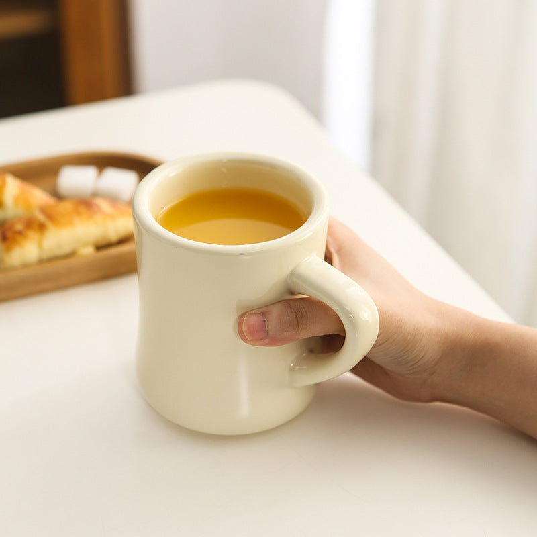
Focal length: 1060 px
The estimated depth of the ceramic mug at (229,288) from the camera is 42 centimetres.
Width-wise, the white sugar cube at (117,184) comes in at 2 centimetres.
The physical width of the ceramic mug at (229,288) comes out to 9 centimetres.
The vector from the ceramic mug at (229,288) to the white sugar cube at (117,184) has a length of 20 centimetres.
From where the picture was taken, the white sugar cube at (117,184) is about 59 centimetres away.
